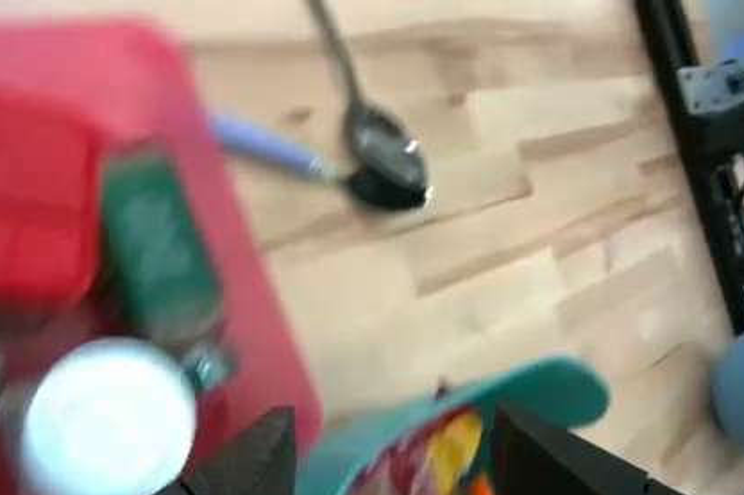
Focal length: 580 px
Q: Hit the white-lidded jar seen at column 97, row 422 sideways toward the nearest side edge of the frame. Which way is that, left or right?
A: left
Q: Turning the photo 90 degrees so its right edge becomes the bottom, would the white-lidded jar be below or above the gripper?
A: above
